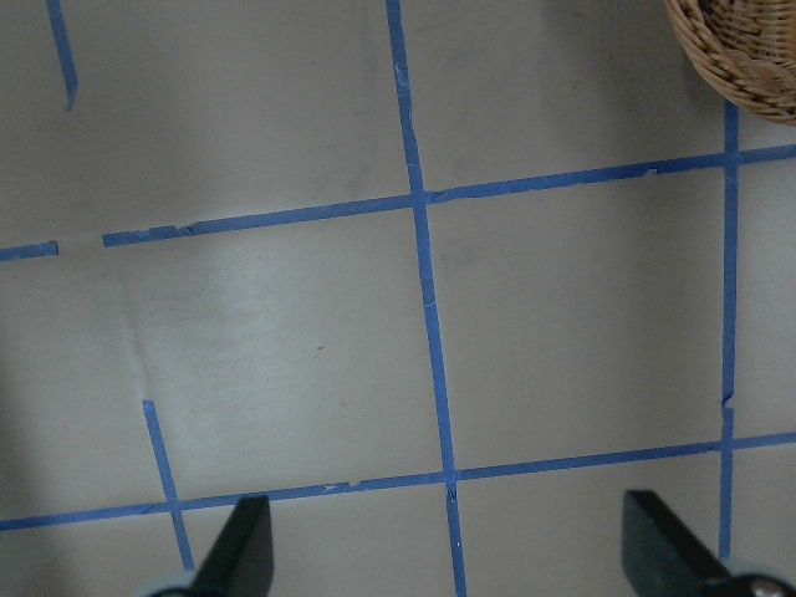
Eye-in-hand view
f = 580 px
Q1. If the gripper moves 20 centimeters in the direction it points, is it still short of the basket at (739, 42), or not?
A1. Yes

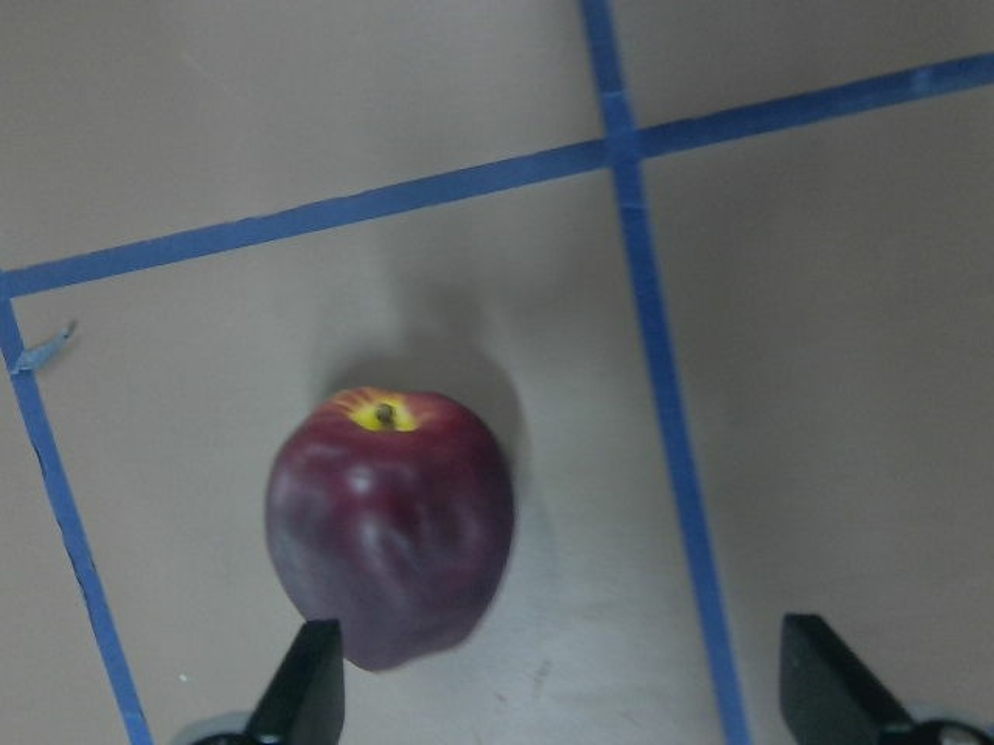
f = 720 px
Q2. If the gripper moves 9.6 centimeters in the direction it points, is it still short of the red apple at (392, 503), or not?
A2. No

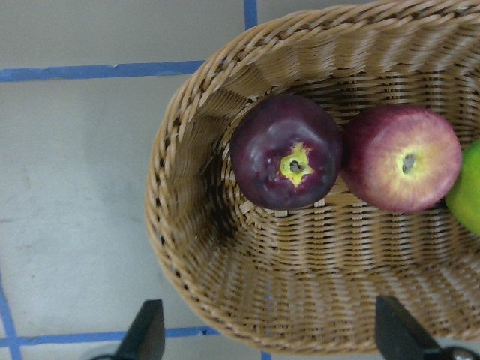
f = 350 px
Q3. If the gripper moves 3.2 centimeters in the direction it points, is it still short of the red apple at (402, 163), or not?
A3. Yes

